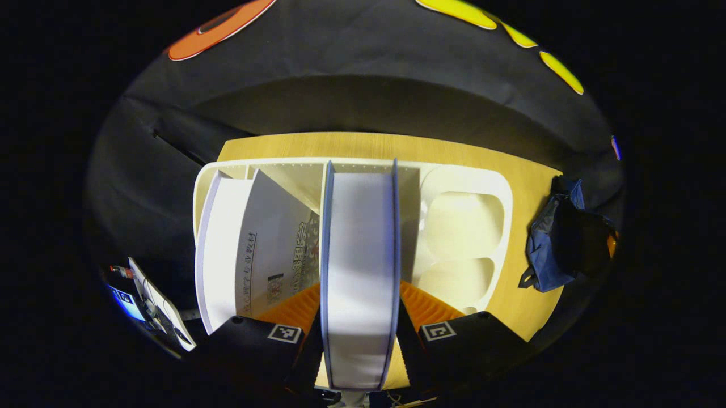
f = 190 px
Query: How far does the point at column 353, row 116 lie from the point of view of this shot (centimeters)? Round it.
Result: 33 centimeters.
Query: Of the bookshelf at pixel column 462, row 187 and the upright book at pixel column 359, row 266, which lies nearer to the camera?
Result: The upright book.
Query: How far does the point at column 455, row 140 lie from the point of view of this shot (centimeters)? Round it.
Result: 35 centimeters.
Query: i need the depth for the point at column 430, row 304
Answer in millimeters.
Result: 92 millimeters.
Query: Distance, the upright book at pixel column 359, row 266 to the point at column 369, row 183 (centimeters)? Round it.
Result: 5 centimeters.
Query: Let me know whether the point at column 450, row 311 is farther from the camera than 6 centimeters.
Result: Yes.
